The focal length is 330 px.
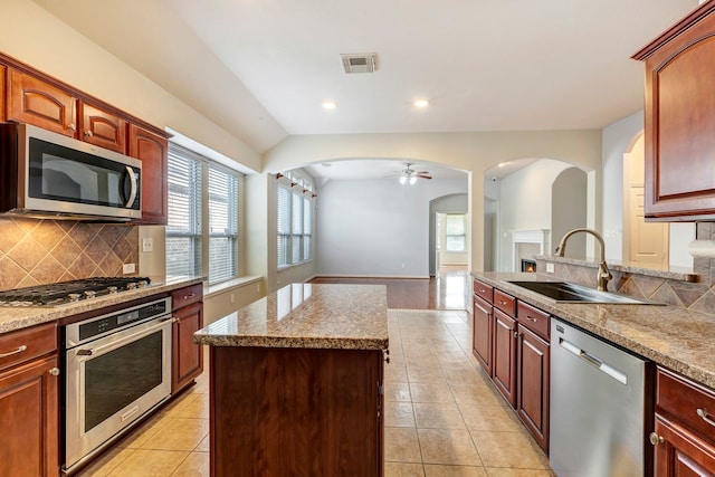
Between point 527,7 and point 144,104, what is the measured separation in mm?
3076

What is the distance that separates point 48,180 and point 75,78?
0.94 m

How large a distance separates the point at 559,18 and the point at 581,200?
206 inches

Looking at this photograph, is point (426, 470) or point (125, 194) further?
point (125, 194)

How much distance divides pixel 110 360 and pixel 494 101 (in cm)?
440

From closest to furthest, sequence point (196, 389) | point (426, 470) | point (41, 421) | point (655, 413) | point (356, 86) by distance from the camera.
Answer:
point (655, 413), point (41, 421), point (426, 470), point (196, 389), point (356, 86)

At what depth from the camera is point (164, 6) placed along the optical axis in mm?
2266

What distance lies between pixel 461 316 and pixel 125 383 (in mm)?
4355

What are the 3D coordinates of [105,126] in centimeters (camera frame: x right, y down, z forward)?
(-162, -72, 210)

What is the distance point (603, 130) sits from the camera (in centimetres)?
491

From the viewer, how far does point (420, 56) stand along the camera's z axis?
298cm

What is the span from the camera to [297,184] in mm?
7449

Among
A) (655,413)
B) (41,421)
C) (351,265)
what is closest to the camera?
(655,413)

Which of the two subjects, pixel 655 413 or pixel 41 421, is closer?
pixel 655 413

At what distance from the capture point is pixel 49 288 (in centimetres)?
183

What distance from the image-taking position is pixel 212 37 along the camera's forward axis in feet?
8.73

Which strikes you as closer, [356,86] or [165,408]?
[165,408]

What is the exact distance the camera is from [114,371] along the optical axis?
1.85m

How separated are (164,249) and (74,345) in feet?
5.11

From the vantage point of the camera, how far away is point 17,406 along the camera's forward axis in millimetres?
1368

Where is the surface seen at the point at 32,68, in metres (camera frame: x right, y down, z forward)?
(-1.63, -0.85, 1.64)

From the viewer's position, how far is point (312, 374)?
49.3 inches

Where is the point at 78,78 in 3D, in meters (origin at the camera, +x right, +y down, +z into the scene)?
(-1.85, -1.06, 2.16)
